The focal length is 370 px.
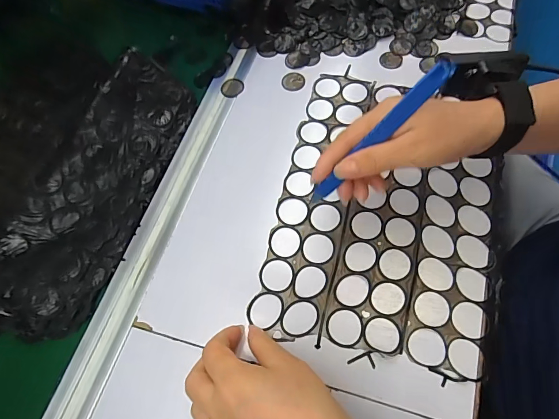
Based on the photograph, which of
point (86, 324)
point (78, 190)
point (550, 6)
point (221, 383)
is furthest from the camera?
point (550, 6)

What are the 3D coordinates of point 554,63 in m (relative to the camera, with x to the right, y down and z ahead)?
(1.028, -0.548, 1.310)

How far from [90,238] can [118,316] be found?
88mm

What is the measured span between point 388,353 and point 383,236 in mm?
106

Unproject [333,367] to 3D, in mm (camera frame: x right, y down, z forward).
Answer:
(46, 133, 311)

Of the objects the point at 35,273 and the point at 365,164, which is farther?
the point at 35,273

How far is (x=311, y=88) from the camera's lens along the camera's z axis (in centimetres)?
44.1

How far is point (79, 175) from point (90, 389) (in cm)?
20.6

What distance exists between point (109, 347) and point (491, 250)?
356mm

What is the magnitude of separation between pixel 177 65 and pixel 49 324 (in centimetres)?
33.2

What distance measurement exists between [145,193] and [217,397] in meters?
0.227

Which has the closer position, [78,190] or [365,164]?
[365,164]

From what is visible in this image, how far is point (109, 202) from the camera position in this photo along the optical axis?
0.406 m

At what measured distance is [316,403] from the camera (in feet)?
0.799

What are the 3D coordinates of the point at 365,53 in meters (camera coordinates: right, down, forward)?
(0.107, -0.191, 0.449)

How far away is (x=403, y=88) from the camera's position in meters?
0.422

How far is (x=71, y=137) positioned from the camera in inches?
15.89

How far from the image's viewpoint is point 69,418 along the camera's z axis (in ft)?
1.066

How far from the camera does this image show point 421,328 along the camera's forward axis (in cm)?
31.3

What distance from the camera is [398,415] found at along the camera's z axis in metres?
0.290

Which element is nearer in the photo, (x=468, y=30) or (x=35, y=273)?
(x=35, y=273)

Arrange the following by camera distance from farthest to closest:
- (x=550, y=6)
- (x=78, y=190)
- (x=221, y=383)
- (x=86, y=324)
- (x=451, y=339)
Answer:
1. (x=550, y=6)
2. (x=78, y=190)
3. (x=86, y=324)
4. (x=451, y=339)
5. (x=221, y=383)

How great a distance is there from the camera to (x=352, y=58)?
44.8cm
